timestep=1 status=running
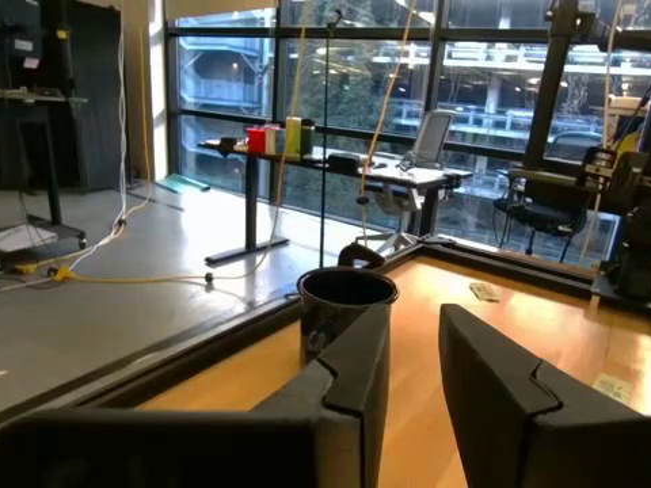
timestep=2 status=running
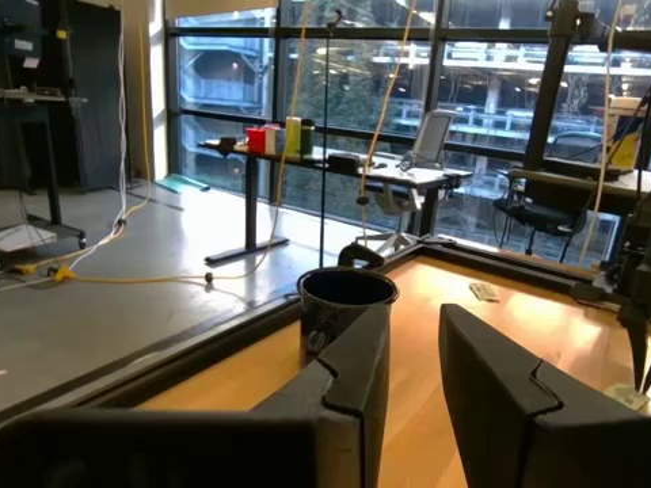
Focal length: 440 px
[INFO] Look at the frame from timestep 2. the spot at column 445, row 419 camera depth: 39 cm
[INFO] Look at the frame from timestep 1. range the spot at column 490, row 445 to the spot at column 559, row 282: 73 cm
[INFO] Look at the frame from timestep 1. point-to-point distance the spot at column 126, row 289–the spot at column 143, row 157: 207 cm
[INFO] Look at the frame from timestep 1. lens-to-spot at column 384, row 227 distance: 332 cm
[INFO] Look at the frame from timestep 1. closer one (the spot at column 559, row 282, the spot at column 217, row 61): The spot at column 559, row 282
